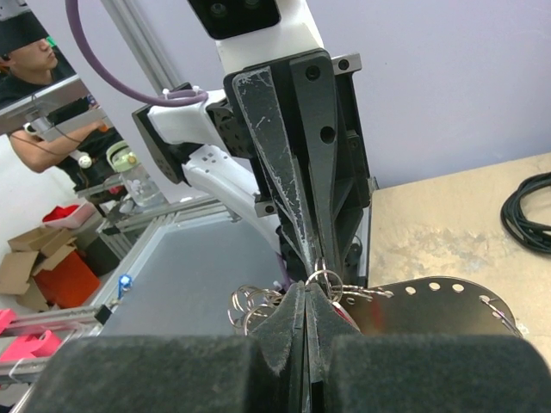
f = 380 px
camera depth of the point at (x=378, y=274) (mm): 547
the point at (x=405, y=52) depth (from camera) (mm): 586
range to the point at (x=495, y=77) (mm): 570
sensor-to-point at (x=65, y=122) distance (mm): 1104
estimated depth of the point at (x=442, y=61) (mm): 579
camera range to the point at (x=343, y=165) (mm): 222
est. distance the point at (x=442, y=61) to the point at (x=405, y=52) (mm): 63
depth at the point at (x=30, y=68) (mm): 1165
